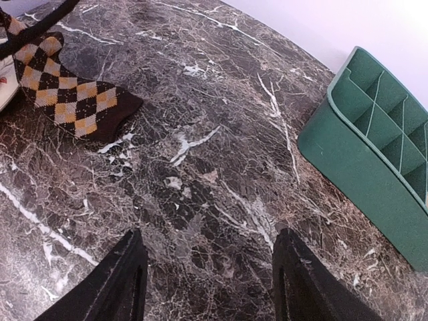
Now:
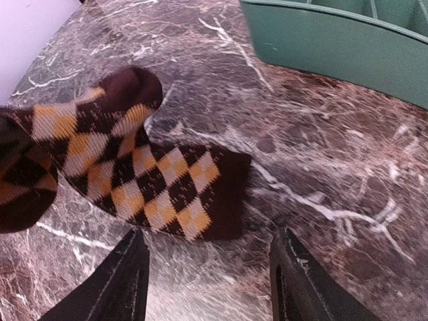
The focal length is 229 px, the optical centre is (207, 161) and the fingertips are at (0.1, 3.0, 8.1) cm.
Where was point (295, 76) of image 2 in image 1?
[318, 178]
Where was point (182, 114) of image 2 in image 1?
[221, 163]
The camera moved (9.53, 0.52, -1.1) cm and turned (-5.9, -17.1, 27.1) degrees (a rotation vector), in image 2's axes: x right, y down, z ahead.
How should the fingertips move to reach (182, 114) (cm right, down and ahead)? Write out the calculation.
In image 1: (221, 163)
Lens distortion: small
With the camera's turn undone = (221, 163) rotated by (5.9, 17.1, -27.1) degrees = (284, 116)
Parallax in x = 284 - 182 = 102 px
Pixels from centre = 284 - 207 = 77 px
Depth = (focal length * move right - pixels from centre * move ahead) / parallax = (229 * 9.53 - 77 * (-1.1)) / 102 = (2182.37 - (-84.7)) / 102 = 2267.07 / 102 = 22.2 cm
Right of the camera = (x - centre x) * depth / focal length = (182 - 207) * 22.2 / 229 = -2.4 cm
Down from the camera = (y - centre y) * depth / focal length = (114 - 161) * 22.2 / 229 = -4.6 cm
Offset = (right, down, depth) - fingertips = (-2.4, -4.6, 22.2) - (0.1, 3.0, 8.1) = (-2.5, -7.6, 14.1) cm
Between the fingers? no
